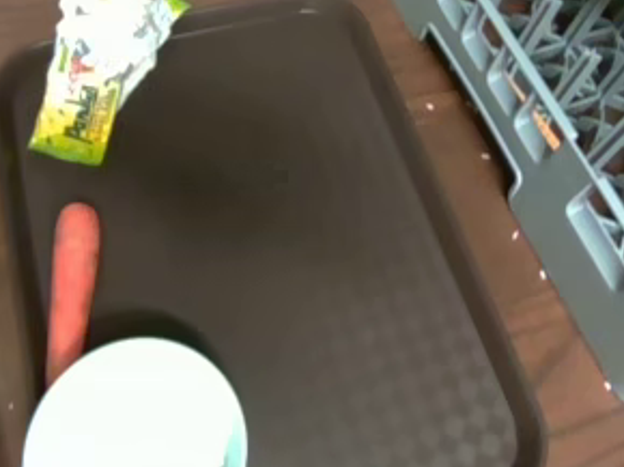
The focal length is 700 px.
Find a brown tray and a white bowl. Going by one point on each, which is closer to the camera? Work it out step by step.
Brown tray: at (285, 255), depth ≈ 48.9 cm
White bowl: at (136, 437), depth ≈ 41.1 cm
Comparison: 41.1 < 48.9
Answer: white bowl
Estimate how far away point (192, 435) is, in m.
0.405
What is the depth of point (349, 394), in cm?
44.8
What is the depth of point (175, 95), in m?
0.544
